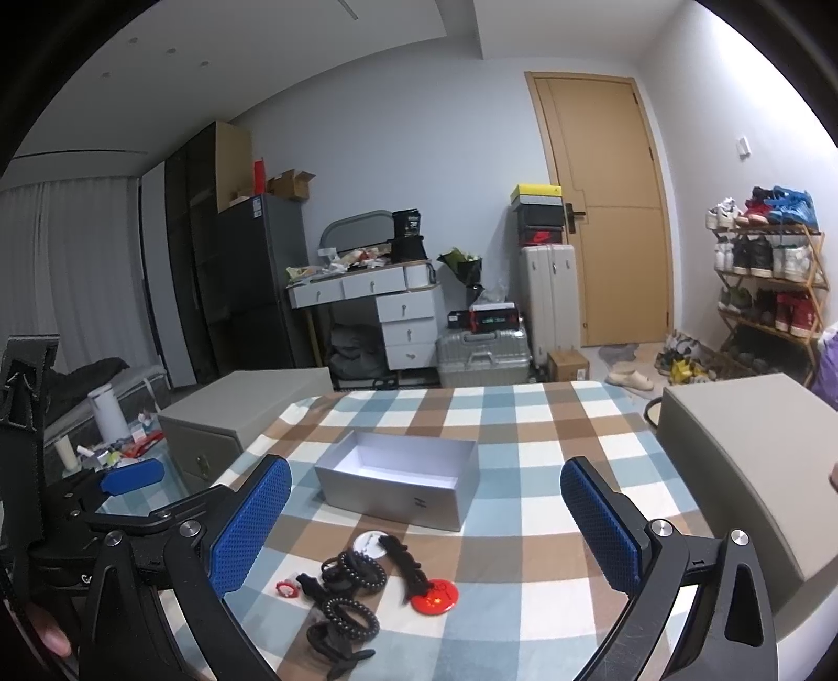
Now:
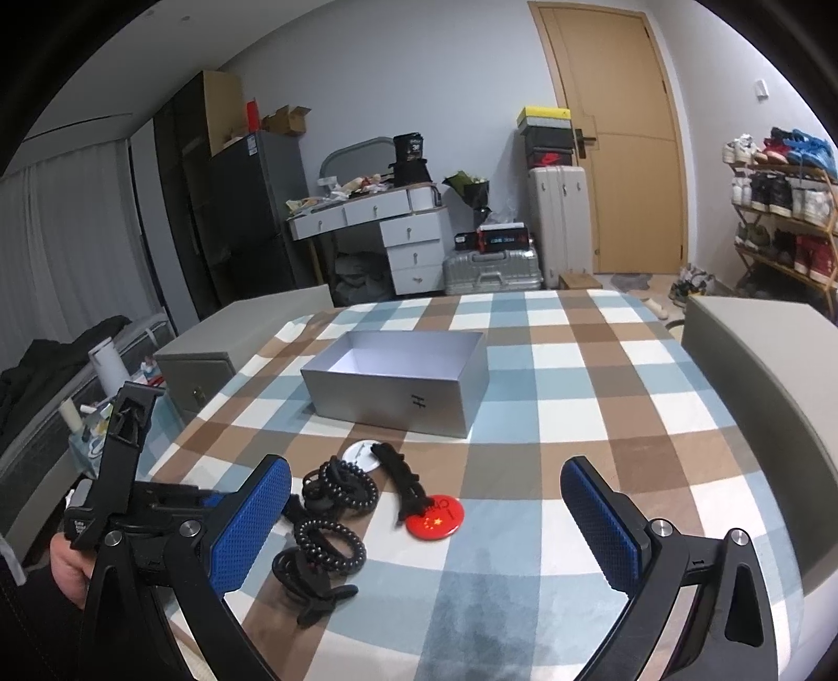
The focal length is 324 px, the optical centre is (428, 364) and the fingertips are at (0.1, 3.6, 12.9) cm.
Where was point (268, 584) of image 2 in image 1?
[297, 645]
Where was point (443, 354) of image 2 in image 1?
[440, 459]
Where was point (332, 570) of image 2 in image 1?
[354, 638]
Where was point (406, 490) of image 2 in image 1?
[411, 575]
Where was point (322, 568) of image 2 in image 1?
[347, 637]
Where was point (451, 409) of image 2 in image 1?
[448, 509]
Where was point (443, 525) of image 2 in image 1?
[441, 603]
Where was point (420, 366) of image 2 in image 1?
[420, 469]
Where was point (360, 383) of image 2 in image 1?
[368, 484]
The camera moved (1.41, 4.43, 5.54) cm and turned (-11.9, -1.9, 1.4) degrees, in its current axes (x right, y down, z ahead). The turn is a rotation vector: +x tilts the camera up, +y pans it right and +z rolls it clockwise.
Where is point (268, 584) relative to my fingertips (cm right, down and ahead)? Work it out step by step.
Match in image 1: (297, 645)
Lens distortion: too large to triangulate
Estimated depth ≈ 17.7 cm
Right of the camera ≈ -11.9 cm
Down from the camera ≈ 16.4 cm
From the fingertips = (right, down, depth) − fingertips = (-11.9, 16.4, 17.7) − (0.1, 3.6, 12.9) = (-12.0, 12.8, 4.8) cm
Would the fingertips close on that exact spot? no
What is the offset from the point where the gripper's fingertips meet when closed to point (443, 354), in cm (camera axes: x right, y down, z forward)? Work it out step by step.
Match in image 1: (440, 459)
Lens distortion: too large to triangulate
Estimated depth ≈ 36.6 cm
Right of the camera = (x − centre x) × depth ÷ focal length = (443 − 428) × 36.6 ÷ 324 = 1.7 cm
Down from the camera = (y − centre y) × depth ÷ focal length = (354 − 364) × 36.6 ÷ 324 = -1.1 cm
From the fingertips = (right, down, depth) − fingertips = (1.7, -1.1, 36.6) − (0.1, 3.6, 12.9) = (1.6, -4.7, 23.7) cm
Would the fingertips close on that exact spot? no
